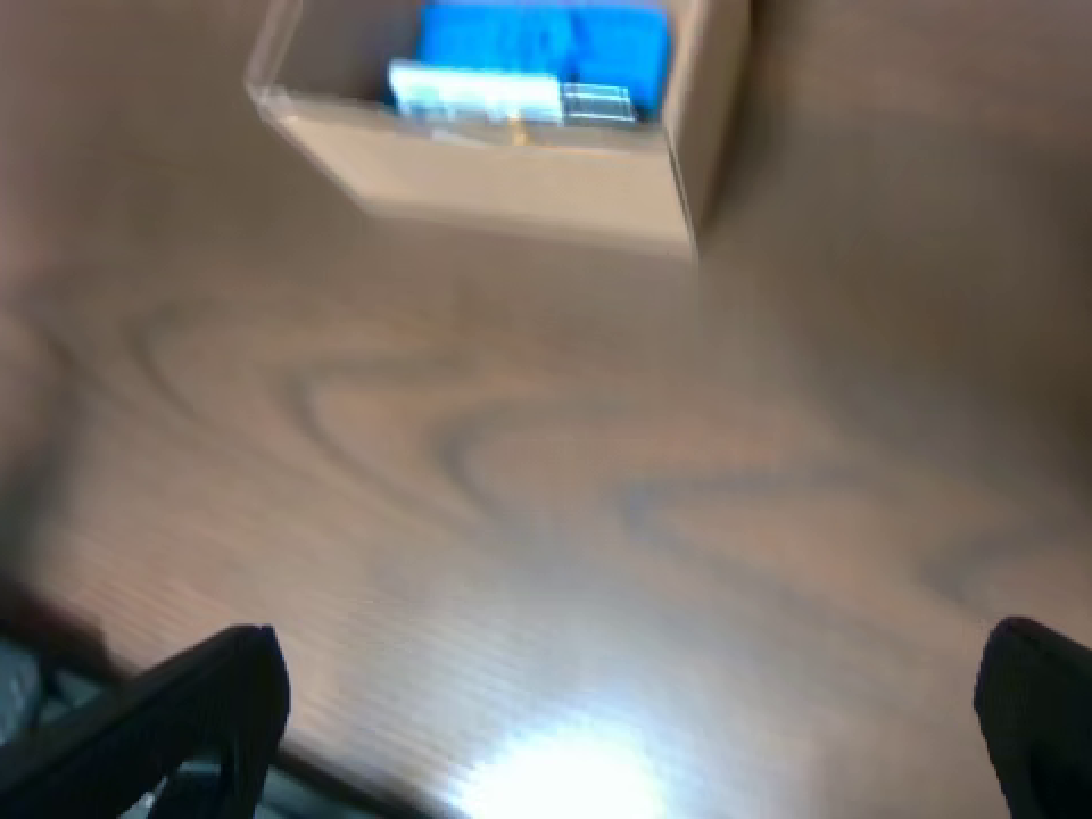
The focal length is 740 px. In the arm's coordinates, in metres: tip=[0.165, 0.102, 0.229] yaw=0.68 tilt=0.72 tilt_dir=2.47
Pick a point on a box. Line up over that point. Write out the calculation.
Box: at (613, 185)
Where the gripper would land: (729, 628)
Offset right in the image ≈ -0.040 m
Offset up in the image ≈ 0.183 m
Image right, in the arm's axes = (cos(yaw), sin(yaw)) = (cos(0.68), sin(0.68)) = (0.778, 0.629)
Image up, in the arm's axes = (-sin(yaw), cos(yaw)) = (-0.629, 0.778)
Move = offset right · image right + offset up · image up = -0.040 · (0.778, 0.629) + 0.183 · (-0.629, 0.778) = (-0.146, 0.117) m
Target = tip + move = (0.165, 0.102) + (-0.146, 0.117) = (0.019, 0.219) m
Distance to move = √((-0.146)² + 0.117²) = 0.187 m
Lined up already (within 0.02 m)? 0.187 ≥ 0.02, so no
